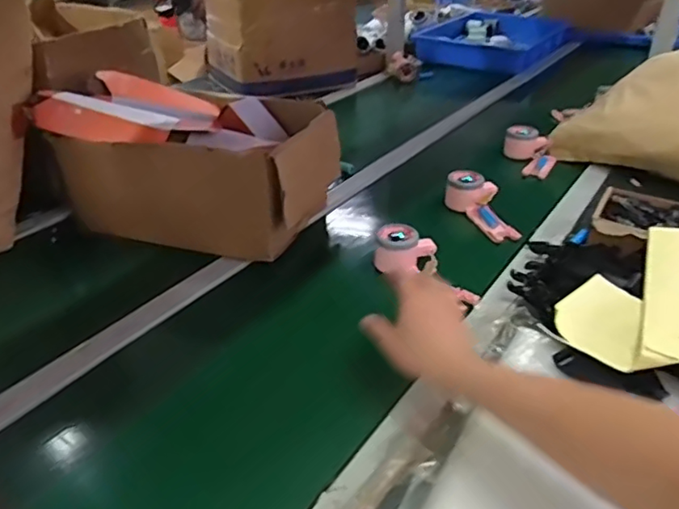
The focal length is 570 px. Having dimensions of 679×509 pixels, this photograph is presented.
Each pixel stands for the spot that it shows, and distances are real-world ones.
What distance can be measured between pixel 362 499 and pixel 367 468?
0.036 metres

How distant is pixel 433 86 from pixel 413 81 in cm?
8.6

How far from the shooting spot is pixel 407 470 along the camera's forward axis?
496mm

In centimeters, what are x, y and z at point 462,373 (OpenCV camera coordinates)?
(10.5, 10.2, 49.0)

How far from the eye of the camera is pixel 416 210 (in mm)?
1003

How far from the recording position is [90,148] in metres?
0.780

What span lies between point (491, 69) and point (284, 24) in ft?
2.158

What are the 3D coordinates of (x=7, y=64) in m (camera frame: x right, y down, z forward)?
(-0.461, -0.264, 0.772)

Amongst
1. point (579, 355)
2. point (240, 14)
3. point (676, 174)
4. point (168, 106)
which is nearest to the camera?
point (579, 355)

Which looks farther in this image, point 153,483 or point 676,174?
point 676,174

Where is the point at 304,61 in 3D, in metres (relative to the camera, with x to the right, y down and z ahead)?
(-0.092, -0.503, 1.479)

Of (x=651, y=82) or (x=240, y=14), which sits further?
(x=240, y=14)

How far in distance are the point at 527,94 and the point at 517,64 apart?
0.106 meters

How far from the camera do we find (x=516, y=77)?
1.701 meters

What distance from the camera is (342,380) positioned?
0.776 meters

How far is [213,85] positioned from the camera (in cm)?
156.5

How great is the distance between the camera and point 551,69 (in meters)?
1.718

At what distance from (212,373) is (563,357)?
0.435m

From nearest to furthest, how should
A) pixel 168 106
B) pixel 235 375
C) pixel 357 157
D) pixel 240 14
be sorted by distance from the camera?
pixel 235 375 → pixel 168 106 → pixel 240 14 → pixel 357 157

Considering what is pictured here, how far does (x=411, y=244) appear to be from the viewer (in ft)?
2.506

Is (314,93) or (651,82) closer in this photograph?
(651,82)

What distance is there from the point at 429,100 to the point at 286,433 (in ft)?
4.165

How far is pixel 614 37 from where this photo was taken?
1880 millimetres
